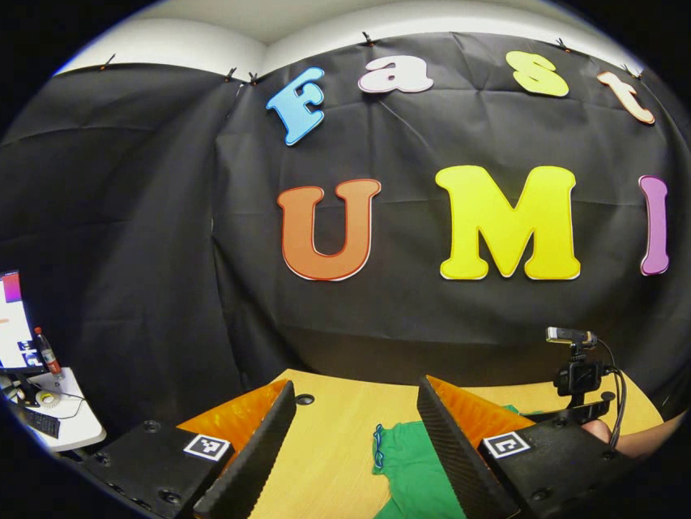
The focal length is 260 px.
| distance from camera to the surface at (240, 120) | 79.7 cm |
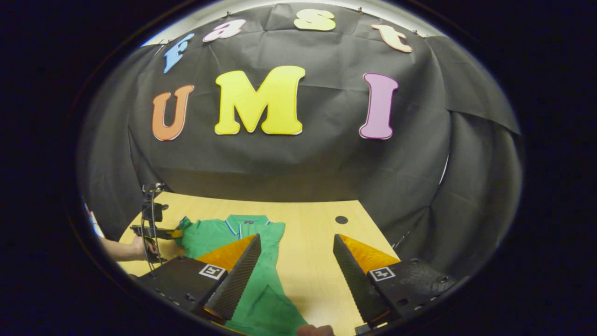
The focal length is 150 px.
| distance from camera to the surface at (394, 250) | 72.2 cm |
